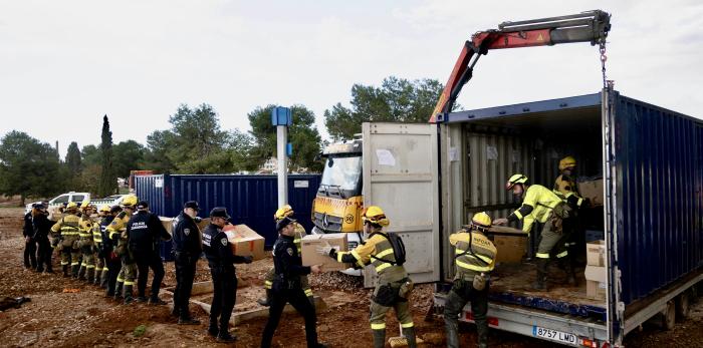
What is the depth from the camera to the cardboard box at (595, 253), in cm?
548.4
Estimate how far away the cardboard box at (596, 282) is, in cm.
554.7
